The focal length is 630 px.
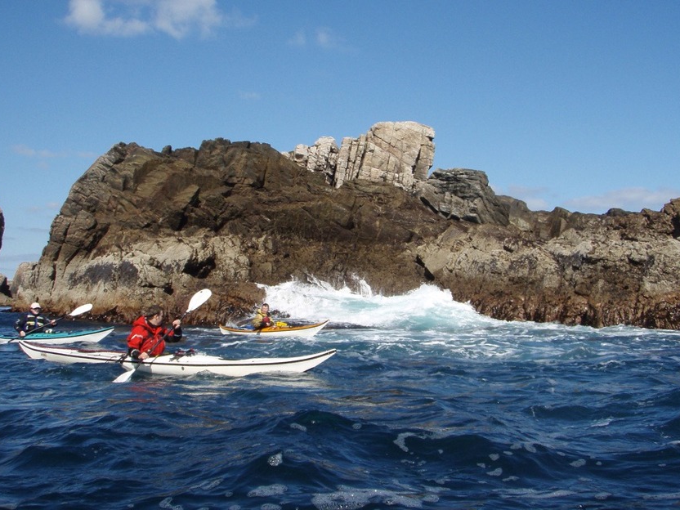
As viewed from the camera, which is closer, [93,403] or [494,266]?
[93,403]

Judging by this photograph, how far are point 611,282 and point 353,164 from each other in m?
17.9

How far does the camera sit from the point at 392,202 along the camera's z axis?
3414 cm

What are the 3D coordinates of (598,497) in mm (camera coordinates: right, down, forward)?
(2482, 2325, 6102)

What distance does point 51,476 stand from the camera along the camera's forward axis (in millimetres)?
6707

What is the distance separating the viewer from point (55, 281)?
27.7 metres

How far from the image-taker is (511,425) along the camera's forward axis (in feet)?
29.1

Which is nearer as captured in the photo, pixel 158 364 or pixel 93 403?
pixel 93 403

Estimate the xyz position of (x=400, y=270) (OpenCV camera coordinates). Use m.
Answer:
(2.86, 0.75, 29.86)

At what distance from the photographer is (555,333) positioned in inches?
827

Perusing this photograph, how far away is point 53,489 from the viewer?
6.26 m

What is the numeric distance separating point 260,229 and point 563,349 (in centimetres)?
1670

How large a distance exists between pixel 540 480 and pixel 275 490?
2.76 metres

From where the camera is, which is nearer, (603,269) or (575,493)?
(575,493)

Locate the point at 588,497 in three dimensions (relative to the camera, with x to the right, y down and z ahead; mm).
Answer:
(2383, 2328, 6109)

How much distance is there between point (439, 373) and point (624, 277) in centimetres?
1527

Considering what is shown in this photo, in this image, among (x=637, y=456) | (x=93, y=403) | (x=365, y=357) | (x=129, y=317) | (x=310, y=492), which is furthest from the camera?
(x=129, y=317)

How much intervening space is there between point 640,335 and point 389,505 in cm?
1752

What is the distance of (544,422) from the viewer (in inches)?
361

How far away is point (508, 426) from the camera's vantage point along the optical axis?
28.9ft

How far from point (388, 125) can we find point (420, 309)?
56.7 feet

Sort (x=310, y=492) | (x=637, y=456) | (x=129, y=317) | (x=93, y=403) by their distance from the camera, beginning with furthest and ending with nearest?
1. (x=129, y=317)
2. (x=93, y=403)
3. (x=637, y=456)
4. (x=310, y=492)

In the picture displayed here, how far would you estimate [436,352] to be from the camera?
1688cm
